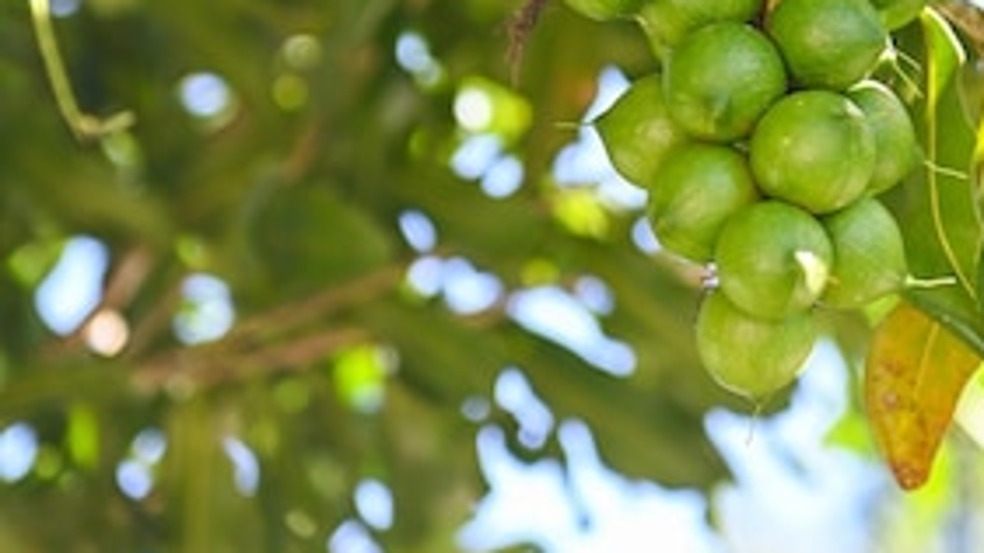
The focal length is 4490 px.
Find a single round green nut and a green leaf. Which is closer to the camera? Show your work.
Single round green nut: at (814, 152), depth ≈ 98.5 cm
Green leaf: at (954, 215), depth ≈ 109.5 cm
Comparison: 98.5 < 109.5
Answer: single round green nut
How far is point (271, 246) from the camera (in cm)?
163.2
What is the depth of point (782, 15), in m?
1.01
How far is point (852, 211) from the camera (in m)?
1.01
